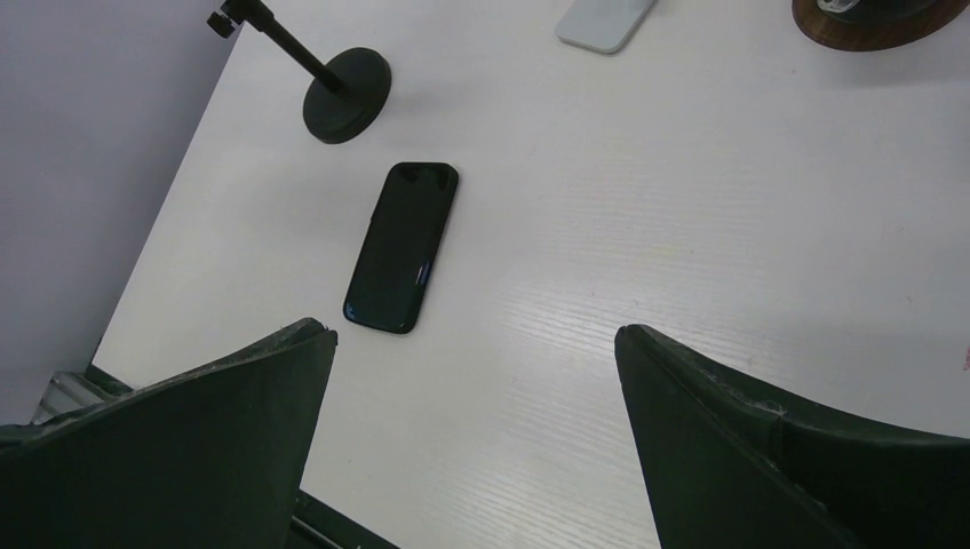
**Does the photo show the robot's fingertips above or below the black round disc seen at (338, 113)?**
below

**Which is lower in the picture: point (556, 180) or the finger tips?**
the finger tips

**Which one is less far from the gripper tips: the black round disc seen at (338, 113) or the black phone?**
black phone

